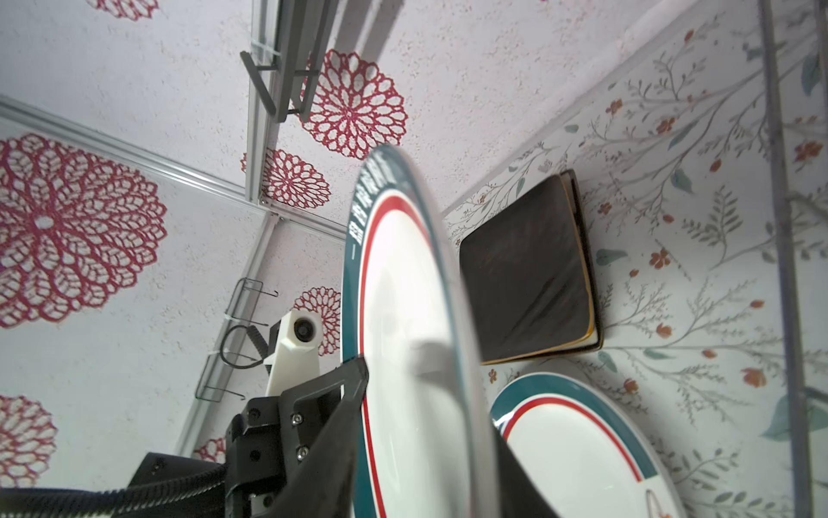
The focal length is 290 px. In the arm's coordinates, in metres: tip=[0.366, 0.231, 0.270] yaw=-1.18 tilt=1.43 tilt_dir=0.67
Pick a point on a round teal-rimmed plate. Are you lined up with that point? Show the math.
Round teal-rimmed plate: at (588, 459)
Spot straight below the gripper: (769, 482)
Error right in the image ~ -0.114 m
Error up in the image ~ 0.032 m
Image right, in the arm's axes = (cos(yaw), sin(yaw)) = (cos(-1.18), sin(-1.18)) = (0.381, -0.925)
Image up, in the arm's axes = (-sin(yaw), cos(yaw)) = (0.925, 0.381)
Move = error right * image right + error up * image up = -0.114 * (0.381, -0.925) + 0.032 * (0.925, 0.381) = (-0.014, 0.118) m
Goal = tip + move = (0.366, 0.231) + (-0.014, 0.118) = (0.352, 0.349) m
Distance to move = sqrt((-0.014)**2 + 0.118**2) = 0.119 m
Lined up (within 0.02 m)? 0.119 >= 0.02, so no
